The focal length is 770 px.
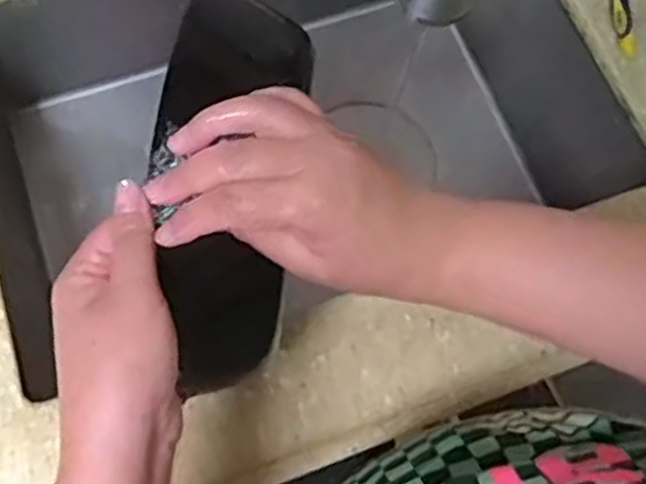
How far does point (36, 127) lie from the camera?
0.84 m

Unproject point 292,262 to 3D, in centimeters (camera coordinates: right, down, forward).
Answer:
(-1.6, 0.9, 39.0)

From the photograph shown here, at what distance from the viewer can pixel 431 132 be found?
2.909 feet

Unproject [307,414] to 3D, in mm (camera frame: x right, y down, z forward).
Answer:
(-14, 125, 605)

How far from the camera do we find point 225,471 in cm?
58.8

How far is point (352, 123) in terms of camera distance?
89.0 cm

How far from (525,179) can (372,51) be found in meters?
0.23

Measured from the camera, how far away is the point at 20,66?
0.83 metres

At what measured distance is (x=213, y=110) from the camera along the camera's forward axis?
1.230ft

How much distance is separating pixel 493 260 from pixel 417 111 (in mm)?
510

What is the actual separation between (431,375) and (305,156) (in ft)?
1.01

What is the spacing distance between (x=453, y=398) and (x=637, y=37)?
0.36 meters

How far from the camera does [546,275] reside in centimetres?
39.0

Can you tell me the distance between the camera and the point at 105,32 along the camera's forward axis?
848 millimetres

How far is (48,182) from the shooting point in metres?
0.84

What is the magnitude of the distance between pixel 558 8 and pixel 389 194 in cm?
45.5

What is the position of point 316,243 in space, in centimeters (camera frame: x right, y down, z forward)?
(-0.4, -0.1, 37.7)
